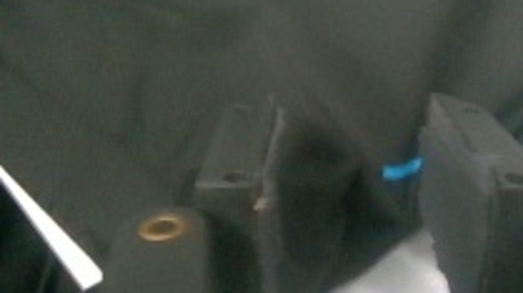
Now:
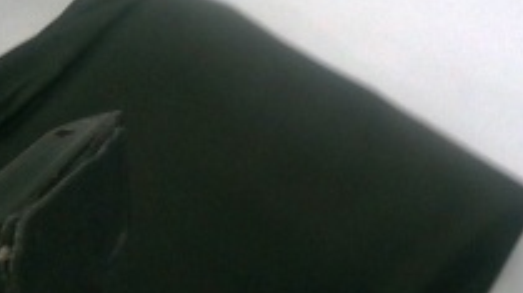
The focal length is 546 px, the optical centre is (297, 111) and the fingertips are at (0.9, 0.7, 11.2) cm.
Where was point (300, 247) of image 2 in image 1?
[444, 10]
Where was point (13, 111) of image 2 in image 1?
out of view
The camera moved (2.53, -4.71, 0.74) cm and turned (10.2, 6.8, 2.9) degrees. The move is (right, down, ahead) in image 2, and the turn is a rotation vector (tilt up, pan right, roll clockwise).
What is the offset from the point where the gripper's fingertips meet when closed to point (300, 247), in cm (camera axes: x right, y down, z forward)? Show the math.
Match in image 1: (444, 10)
Lens distortion: small
Corrected for the turn = (444, 10) rotated by (-10.2, -6.8, -2.9) degrees = (372, 104)
Shift in y = 104 - 247 = -143 px
Pixels from centre = 104 - 111 = -7 px
Depth = (focal length · move down - pixels from centre · move ahead) / shift = (546 · (-4.71) - (-7) · 0.74) / (-143) = (-2571.66 - (-5.18)) / (-143) = -2566.48 / (-143) = 17.9 cm
Right of the camera = (x - centre x) · depth / focal length = (300 - 297) · 17.9 / 546 = 0.1 cm
Down from the camera = (y - centre y) · depth / focal length = (247 - 111) · 17.9 / 546 = 4.5 cm
Offset = (right, down, depth) - fingertips = (0.1, 4.5, 17.9) - (0.9, 0.7, 11.2) = (-0.8, 3.8, 6.7) cm
Is that point where the fingertips would close? no
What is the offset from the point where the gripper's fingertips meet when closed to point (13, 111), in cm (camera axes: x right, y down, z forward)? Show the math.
Match in image 1: out of view, so can't triangulate
Depth by eye ≈ 21.6 cm
Right of the camera = (x - centre x) · depth / focal length = (13 - 297) · 21.6 / 546 = -11.2 cm
Down from the camera = (y - centre y) · depth / focal length = (111 - 111) · 21.6 / 546 = 0.0 cm
Offset = (right, down, depth) - fingertips = (-11.2, 0.0, 21.6) - (0.9, 0.7, 11.2) = (-12.1, -0.7, 10.4) cm
Is that point where the fingertips would close? no
